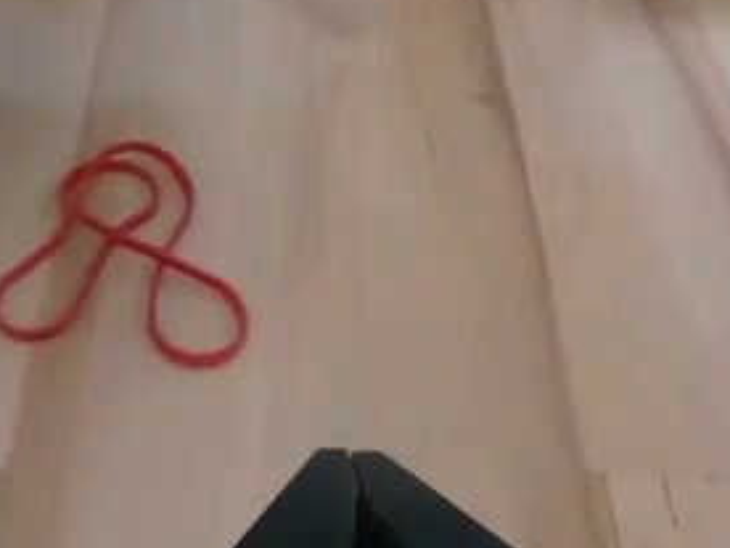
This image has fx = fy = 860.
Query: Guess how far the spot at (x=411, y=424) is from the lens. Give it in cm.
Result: 21.3 cm.
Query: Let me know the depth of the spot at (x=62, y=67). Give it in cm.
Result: 26.3 cm.
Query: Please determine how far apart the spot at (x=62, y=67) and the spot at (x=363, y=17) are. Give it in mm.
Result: 111 mm.
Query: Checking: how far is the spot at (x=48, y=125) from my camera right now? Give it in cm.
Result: 24.7 cm.
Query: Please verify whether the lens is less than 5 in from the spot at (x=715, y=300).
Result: No.
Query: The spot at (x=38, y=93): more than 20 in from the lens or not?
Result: No.
